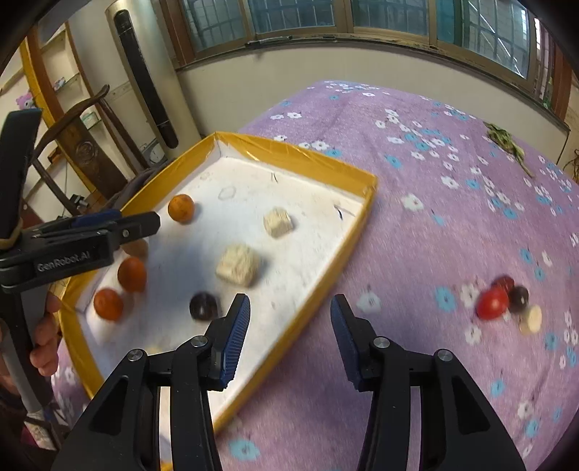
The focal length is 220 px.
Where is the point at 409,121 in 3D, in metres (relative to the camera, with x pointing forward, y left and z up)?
(0.317, -0.222, 0.219)

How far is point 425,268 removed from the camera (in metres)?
0.170

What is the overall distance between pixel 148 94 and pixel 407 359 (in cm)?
183.0

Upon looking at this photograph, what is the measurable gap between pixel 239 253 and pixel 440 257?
0.179 meters

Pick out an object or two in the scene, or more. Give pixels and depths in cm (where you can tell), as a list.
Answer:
- dark round fruit (203, 306): 15.9 cm
- red fruit (492, 303)

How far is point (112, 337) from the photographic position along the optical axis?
0.531ft

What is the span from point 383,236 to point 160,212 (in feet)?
0.856

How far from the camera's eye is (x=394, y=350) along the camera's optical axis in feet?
0.228

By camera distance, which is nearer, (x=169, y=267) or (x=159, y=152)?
(x=169, y=267)

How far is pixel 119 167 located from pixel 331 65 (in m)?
1.768

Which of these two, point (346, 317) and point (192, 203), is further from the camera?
point (192, 203)

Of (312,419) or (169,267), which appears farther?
(169,267)

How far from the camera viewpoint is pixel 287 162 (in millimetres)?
243

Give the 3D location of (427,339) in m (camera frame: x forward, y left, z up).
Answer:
(0.136, -0.108, -0.076)

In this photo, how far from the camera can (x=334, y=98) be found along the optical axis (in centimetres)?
39.0

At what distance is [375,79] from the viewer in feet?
2.792

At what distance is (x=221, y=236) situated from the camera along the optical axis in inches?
8.56

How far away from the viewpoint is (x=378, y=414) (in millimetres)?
44
